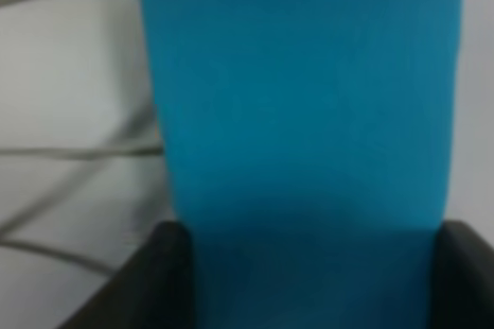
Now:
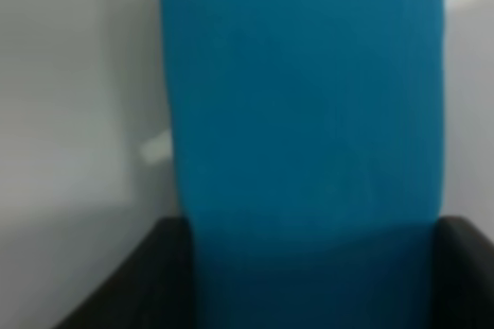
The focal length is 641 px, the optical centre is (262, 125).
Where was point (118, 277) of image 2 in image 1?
on the gripper
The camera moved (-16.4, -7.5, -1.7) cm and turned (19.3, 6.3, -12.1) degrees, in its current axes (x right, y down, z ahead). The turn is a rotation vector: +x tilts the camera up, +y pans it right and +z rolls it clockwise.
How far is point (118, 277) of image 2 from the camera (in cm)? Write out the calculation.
Same point in image 1: it moves with the camera, so can't triangulate
Estimated depth: about 9.9 cm
